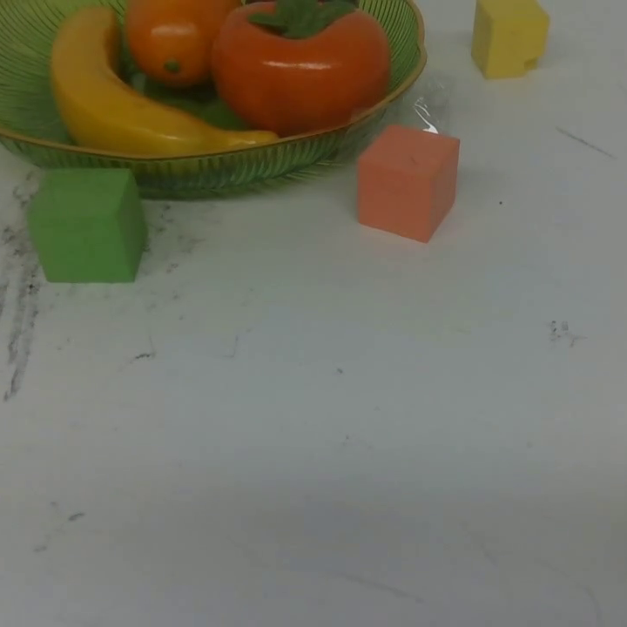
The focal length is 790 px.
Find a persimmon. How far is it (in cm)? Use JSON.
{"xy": [301, 49], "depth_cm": 36.3}
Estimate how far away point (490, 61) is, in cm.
46.6
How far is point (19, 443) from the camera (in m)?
0.269
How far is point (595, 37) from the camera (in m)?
0.519
